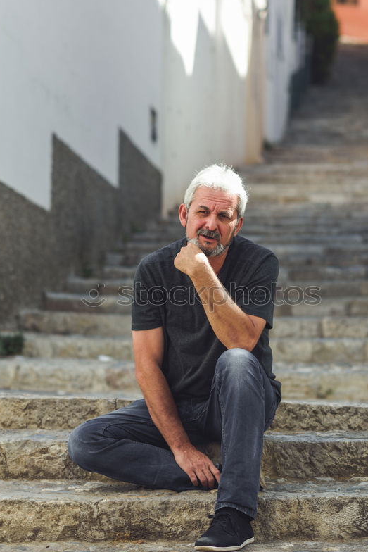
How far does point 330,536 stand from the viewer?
9.59 feet

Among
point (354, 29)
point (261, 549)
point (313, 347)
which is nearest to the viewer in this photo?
point (261, 549)

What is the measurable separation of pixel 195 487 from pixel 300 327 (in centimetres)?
286

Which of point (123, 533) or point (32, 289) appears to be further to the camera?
point (32, 289)

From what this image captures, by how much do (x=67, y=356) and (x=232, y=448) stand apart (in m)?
2.88

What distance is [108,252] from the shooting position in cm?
789

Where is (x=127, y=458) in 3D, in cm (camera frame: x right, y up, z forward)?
(-20, -65, 301)

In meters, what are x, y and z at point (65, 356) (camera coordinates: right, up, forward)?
(-0.77, -0.52, 5.46)

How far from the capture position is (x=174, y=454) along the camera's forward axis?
3002 mm

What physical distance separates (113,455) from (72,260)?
13.2 ft

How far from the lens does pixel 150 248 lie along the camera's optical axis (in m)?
8.07

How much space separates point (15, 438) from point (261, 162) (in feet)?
41.5

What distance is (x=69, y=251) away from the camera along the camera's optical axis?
6.81 m

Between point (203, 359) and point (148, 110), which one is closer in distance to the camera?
point (203, 359)

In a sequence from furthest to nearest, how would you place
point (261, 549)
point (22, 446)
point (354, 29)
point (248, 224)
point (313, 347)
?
point (354, 29)
point (248, 224)
point (313, 347)
point (22, 446)
point (261, 549)

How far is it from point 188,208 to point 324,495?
3.86 feet

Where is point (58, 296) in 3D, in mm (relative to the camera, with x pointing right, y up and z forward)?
(-922, -153, 6218)

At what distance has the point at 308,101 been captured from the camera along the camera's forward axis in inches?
947

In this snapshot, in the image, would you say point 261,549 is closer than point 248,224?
Yes

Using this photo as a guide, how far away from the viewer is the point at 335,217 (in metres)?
9.18

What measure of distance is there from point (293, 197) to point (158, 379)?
7.80 m

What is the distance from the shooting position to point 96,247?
754 cm

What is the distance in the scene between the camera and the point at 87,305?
617cm
